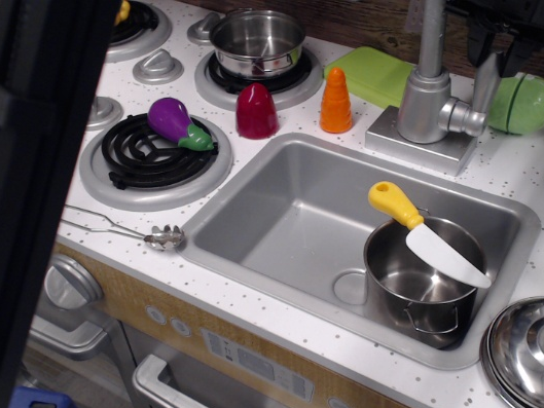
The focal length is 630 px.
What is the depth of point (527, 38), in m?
0.47
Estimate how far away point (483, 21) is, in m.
0.48
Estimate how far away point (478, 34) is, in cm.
48.3
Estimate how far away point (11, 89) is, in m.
0.16
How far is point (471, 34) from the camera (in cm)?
48.7
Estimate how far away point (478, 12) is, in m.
0.47
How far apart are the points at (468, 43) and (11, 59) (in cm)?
41.1
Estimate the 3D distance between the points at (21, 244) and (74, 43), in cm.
5.7
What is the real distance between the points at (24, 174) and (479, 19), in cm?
39.7
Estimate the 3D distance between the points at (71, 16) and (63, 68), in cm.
1.3
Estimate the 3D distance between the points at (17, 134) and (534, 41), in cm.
40.5
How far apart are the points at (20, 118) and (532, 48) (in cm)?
40.9
